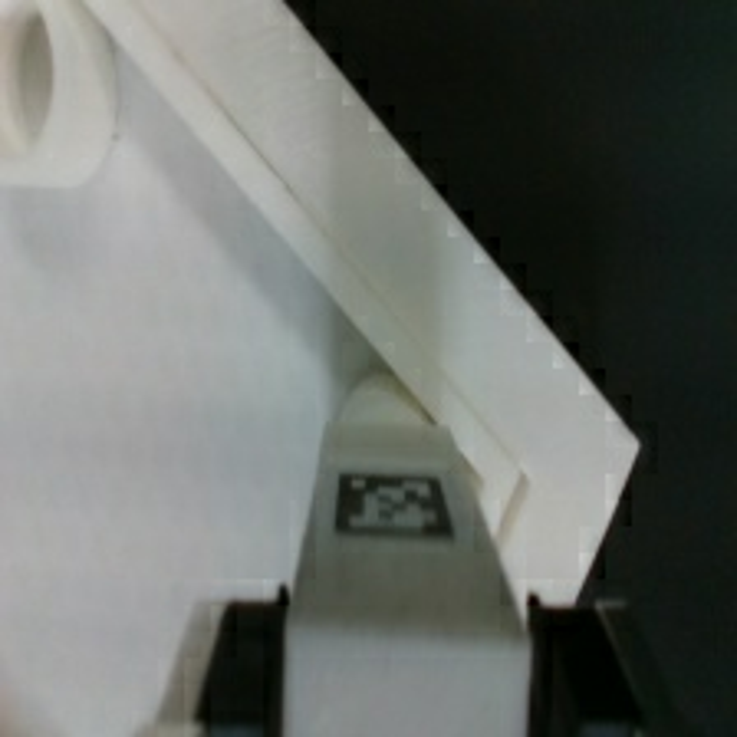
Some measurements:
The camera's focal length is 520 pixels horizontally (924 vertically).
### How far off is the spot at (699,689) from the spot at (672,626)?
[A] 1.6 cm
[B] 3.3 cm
A

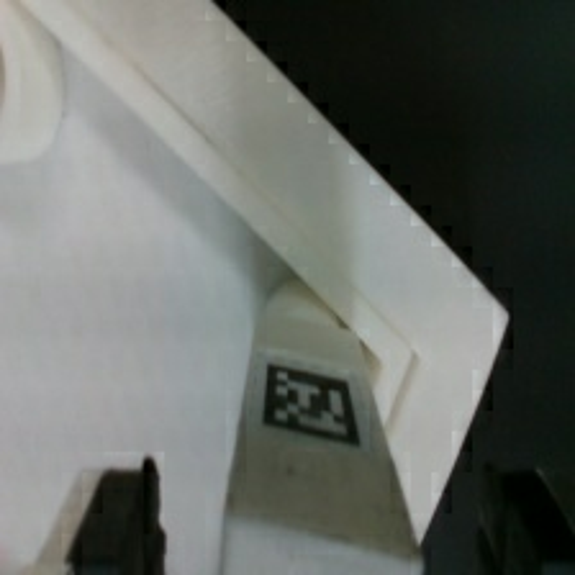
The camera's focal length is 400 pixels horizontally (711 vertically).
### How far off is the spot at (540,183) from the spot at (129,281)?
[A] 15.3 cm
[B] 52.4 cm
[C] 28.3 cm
A

